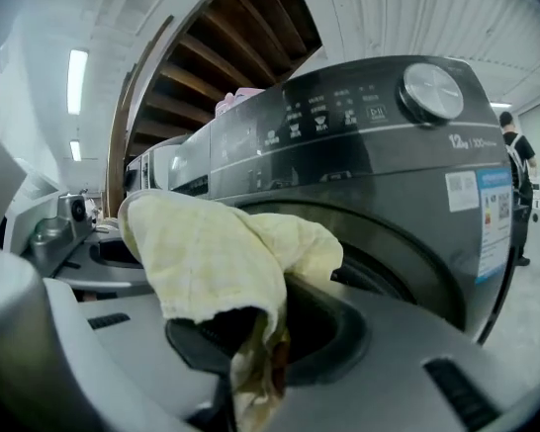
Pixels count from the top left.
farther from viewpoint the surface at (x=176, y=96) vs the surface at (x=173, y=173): The surface at (x=176, y=96)
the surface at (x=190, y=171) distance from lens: 24.1 cm
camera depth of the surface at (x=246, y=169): 17.1 cm
